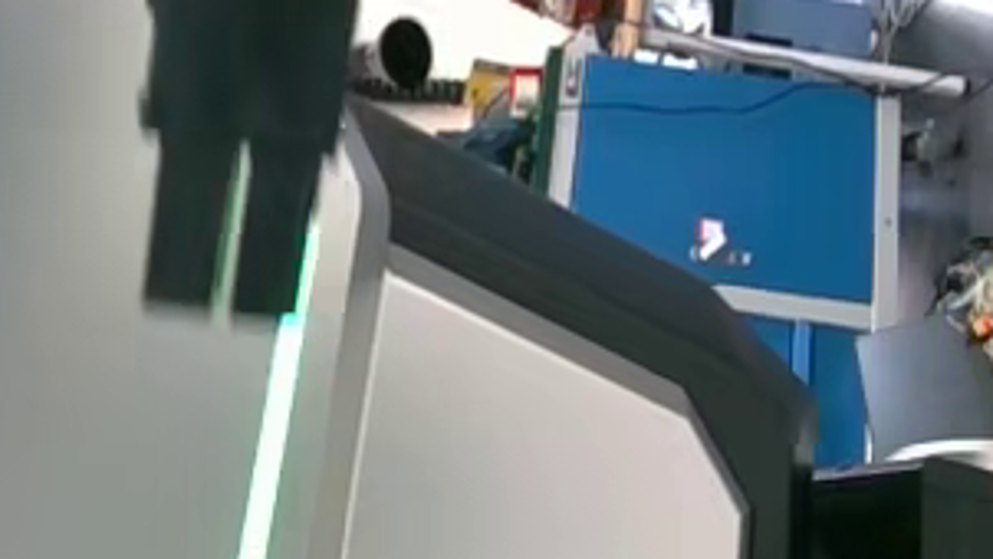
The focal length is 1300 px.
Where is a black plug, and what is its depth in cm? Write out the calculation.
Location: (248, 54)
Edge pixels: (147, 106), (336, 133)
Apparent size = sqrt((336 - 147)**2 + (133 - 106)**2) = 191 px
True size ~ 1.2 cm
Depth = focal length * true size / apparent size = 1300 * 1.2 / 191 = 8.2 cm
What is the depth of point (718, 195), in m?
2.606
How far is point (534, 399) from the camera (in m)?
0.250
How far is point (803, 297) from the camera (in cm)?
257.8
